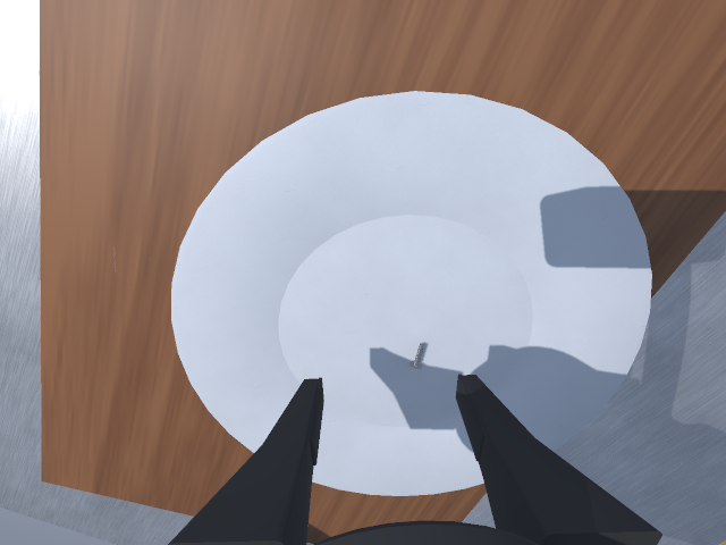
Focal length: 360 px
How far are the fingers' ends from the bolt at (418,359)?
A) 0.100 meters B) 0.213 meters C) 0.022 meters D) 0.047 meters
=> D) 0.047 meters
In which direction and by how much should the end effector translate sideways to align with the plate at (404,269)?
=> 0.010 meters right.
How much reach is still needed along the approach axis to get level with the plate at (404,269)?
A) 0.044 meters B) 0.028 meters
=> A) 0.044 meters
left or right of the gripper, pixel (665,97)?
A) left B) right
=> B) right
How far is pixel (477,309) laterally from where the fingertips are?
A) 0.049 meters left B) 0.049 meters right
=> B) 0.049 meters right
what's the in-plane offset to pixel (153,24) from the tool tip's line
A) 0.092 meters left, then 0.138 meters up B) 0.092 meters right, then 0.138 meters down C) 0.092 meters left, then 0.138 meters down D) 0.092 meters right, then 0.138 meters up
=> A) 0.092 meters left, then 0.138 meters up
